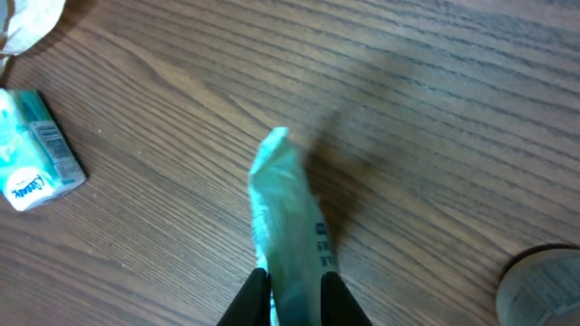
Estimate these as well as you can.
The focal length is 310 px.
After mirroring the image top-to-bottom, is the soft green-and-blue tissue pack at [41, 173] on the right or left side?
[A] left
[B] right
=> A
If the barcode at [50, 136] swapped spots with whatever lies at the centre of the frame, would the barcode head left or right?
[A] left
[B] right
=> B
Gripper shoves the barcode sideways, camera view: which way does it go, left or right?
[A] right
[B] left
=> B
